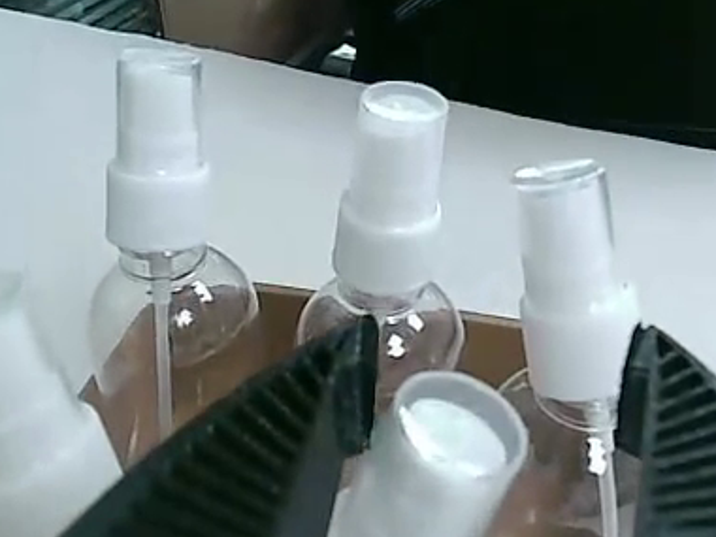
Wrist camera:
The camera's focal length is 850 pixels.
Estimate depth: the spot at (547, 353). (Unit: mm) 139
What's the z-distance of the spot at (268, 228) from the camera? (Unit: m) 0.381
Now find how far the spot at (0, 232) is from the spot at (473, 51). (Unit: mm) 363
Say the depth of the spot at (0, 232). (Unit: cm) 37.9
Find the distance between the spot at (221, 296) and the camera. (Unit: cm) 20.9
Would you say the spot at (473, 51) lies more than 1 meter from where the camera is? no
